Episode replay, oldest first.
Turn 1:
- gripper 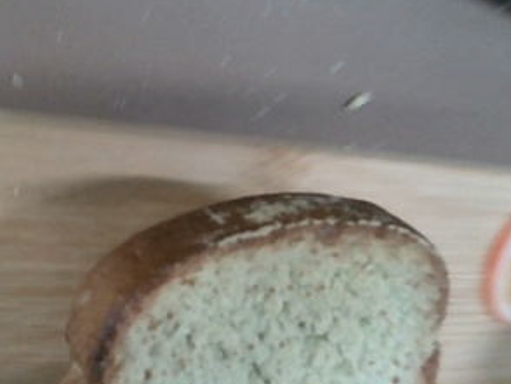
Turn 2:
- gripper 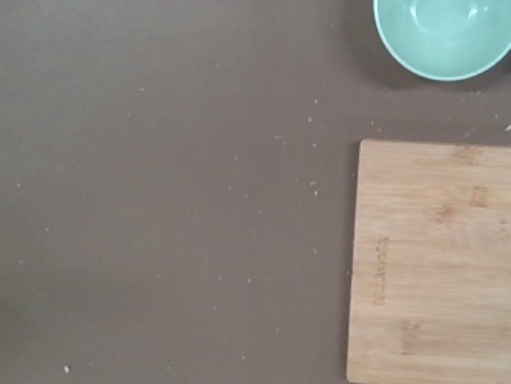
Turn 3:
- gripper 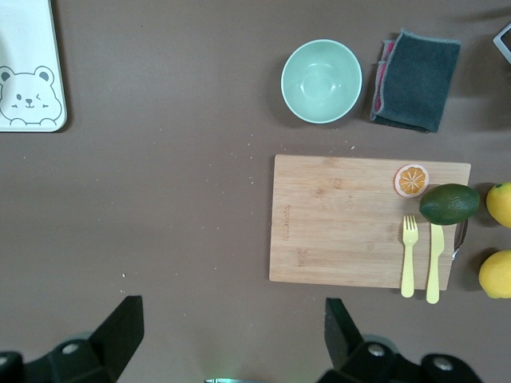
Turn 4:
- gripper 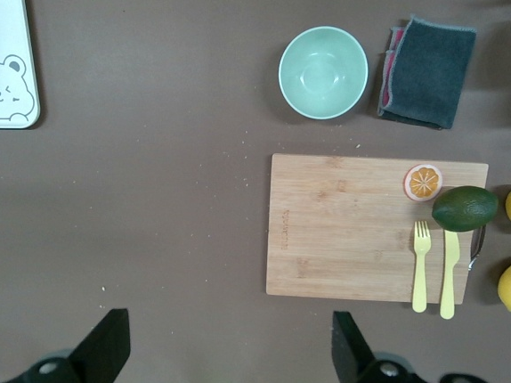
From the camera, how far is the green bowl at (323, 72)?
Estimated at 49.7 centimetres.
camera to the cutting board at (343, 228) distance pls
Around 54.6 centimetres.
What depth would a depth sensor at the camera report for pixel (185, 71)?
About 52.3 centimetres.
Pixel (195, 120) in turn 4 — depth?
It's 53.8 centimetres away.
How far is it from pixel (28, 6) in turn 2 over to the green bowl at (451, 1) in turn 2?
Roughly 37.7 centimetres in a straight line.
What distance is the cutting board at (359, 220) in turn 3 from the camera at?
Its depth is about 54.1 centimetres.
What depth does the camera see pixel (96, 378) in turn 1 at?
It's 14.2 centimetres away.
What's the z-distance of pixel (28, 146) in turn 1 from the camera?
Depth: 17.3 centimetres.
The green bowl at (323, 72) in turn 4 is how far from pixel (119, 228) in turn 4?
Best guess: 41.5 centimetres.
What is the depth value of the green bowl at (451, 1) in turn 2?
The green bowl at (451, 1) in turn 2 sits about 48.6 centimetres away.
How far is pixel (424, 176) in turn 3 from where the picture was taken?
About 51.4 centimetres from the camera.
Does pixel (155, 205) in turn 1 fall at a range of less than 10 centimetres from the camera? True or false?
false
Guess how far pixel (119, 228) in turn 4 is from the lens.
58.5 centimetres or so.
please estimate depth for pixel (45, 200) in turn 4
58.2 centimetres from the camera.
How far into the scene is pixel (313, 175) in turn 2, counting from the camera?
About 55.1 centimetres from the camera.
